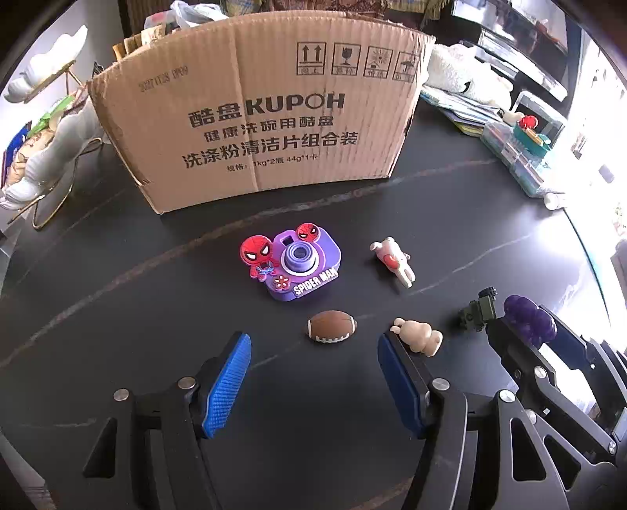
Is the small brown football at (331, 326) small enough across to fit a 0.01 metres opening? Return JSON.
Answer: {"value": false}
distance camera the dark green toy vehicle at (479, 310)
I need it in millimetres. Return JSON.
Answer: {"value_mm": 136}
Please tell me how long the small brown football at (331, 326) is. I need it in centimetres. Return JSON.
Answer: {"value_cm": 3.0}
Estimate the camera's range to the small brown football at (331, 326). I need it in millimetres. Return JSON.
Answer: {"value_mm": 142}
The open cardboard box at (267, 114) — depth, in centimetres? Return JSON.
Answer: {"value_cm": 13.4}
